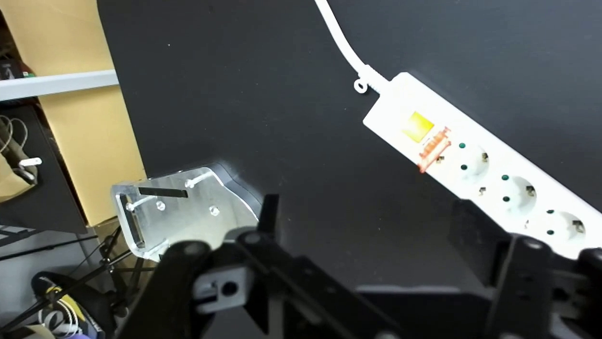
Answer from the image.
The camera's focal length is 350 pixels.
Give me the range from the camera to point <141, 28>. Around 43.2 centimeters
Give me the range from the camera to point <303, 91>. Around 36.5 centimeters
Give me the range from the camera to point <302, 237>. Around 43.2 centimeters
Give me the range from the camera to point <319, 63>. Around 34.7 centimeters
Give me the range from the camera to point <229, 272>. Around 11.2 centimeters
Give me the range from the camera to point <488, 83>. Around 29.0 centimeters
